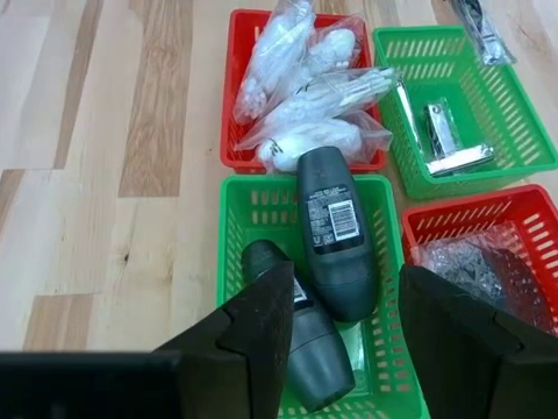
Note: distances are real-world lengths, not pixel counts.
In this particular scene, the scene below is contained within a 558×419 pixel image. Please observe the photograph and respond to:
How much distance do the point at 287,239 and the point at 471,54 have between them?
9.70 inches

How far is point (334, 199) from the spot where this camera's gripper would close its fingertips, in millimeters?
122

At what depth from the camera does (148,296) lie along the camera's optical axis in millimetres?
270

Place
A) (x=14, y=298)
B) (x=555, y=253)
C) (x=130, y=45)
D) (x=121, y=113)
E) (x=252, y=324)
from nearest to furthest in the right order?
(x=252, y=324) → (x=555, y=253) → (x=14, y=298) → (x=121, y=113) → (x=130, y=45)

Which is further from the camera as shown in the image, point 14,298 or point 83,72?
point 83,72

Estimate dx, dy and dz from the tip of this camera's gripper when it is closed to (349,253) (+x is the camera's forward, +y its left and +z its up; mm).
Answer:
(119, -24, -7)

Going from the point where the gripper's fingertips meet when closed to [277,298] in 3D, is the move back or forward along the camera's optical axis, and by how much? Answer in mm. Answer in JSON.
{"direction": "back", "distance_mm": 28}

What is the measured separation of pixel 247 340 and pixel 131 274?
23.7 centimetres

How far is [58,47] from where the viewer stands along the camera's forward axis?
368mm

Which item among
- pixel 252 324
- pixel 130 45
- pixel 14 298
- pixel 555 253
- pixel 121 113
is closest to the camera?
pixel 252 324

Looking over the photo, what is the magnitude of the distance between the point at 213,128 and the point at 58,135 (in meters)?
0.125

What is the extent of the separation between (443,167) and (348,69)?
0.373 ft

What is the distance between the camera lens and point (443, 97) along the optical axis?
35.7 cm

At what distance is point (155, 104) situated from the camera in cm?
34.4

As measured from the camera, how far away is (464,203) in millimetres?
247

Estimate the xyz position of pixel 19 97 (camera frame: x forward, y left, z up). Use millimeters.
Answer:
(340, 222, 96)

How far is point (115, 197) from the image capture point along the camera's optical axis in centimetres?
30.3

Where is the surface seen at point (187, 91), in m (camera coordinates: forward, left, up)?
(0.351, 0.082, 0.107)

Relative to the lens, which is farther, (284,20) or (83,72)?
(83,72)

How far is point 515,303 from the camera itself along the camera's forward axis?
0.239 meters

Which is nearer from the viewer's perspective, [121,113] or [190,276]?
[190,276]

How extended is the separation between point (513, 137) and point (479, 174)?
0.254ft

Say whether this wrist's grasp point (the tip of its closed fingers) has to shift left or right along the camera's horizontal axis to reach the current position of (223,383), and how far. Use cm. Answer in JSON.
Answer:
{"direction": "left", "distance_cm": 2.7}

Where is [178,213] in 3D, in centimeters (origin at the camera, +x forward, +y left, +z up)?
(29.9, 7.7, -0.3)

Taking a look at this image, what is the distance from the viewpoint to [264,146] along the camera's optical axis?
0.250 metres

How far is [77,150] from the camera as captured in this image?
1.049 feet

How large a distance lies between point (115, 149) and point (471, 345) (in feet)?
1.038
